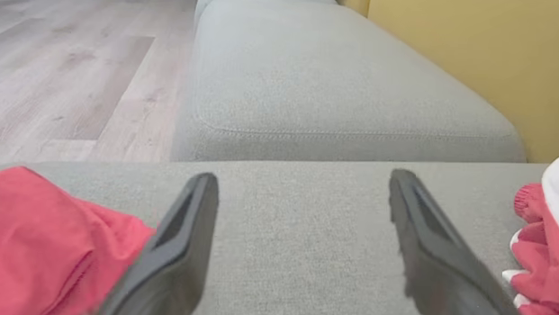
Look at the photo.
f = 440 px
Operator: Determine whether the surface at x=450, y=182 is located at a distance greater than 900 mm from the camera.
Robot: No.
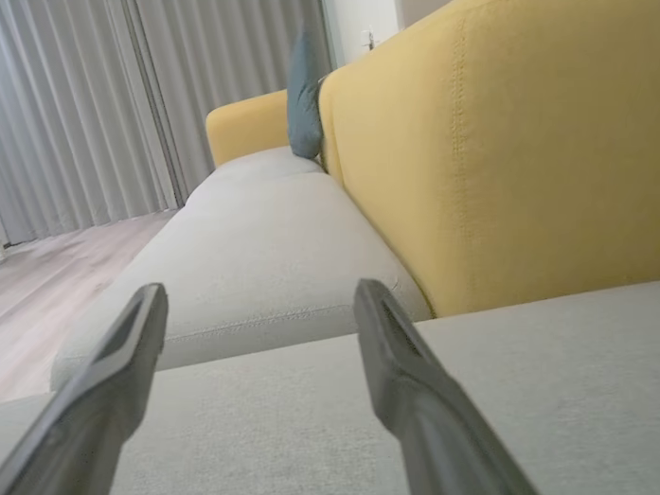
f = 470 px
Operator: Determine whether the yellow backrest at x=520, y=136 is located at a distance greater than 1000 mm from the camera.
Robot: No.
